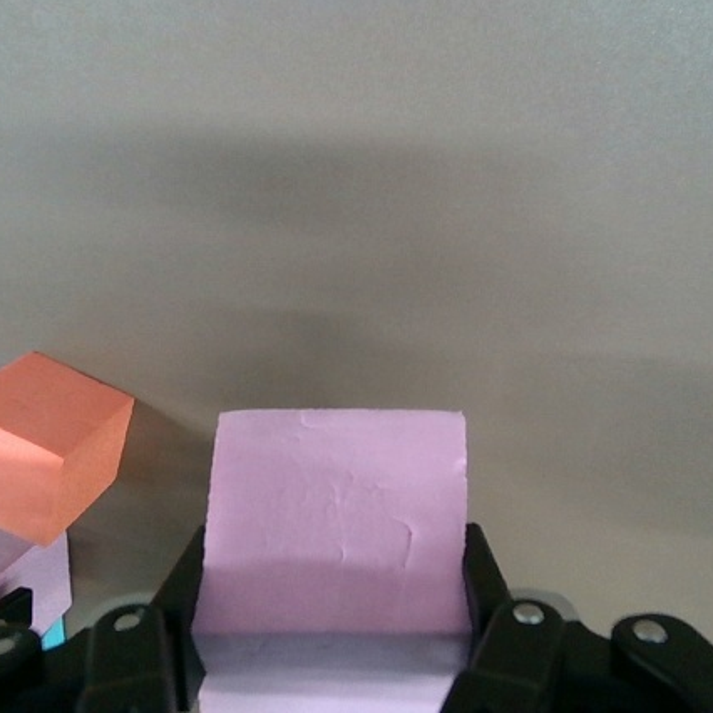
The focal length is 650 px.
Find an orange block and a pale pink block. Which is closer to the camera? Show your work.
Orange block: at (32, 437), depth ≈ 28.6 cm
Pale pink block: at (337, 524), depth ≈ 13.7 cm
Compare the depths: 13.7 < 28.6
Answer: pale pink block
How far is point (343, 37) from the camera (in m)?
0.254
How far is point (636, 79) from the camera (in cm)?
23.8
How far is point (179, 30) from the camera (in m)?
0.266
